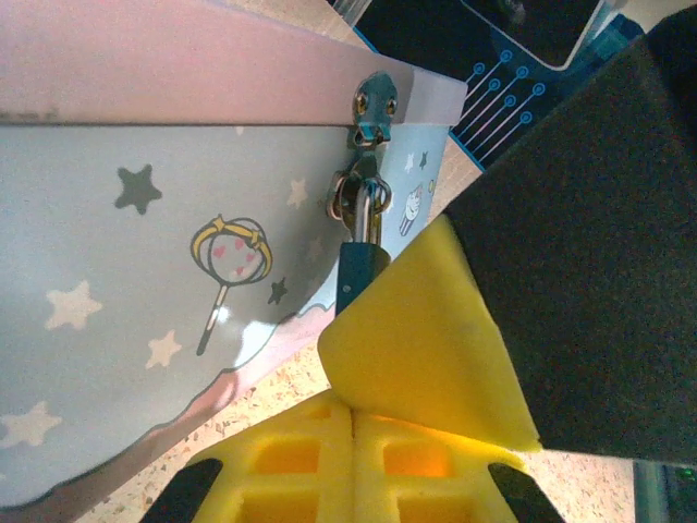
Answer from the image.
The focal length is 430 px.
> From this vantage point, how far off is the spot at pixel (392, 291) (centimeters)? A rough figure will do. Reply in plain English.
The range from the camera to the spot at pixel (392, 291) is 7 centimeters.
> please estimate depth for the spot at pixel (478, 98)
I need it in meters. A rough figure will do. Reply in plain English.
The spot at pixel (478, 98) appears at a camera distance of 0.69 meters.
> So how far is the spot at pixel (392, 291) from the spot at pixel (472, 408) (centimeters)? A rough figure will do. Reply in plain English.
The straight-line distance between the spot at pixel (392, 291) and the spot at pixel (472, 408) is 2 centimeters.
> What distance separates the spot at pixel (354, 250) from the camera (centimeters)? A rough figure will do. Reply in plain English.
Looking through the camera, the spot at pixel (354, 250) is about 9 centimeters away.
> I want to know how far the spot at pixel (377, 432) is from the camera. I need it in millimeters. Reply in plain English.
The range from the camera to the spot at pixel (377, 432) is 73 millimeters.
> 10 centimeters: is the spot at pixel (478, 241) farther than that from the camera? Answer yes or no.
no
